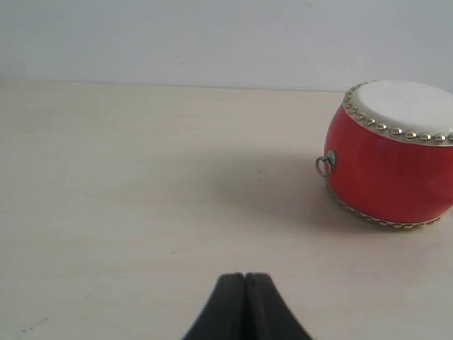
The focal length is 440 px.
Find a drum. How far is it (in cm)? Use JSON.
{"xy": [397, 162], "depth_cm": 37.1}
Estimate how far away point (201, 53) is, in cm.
63.4
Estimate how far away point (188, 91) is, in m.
0.649
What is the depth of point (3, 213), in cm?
40.0
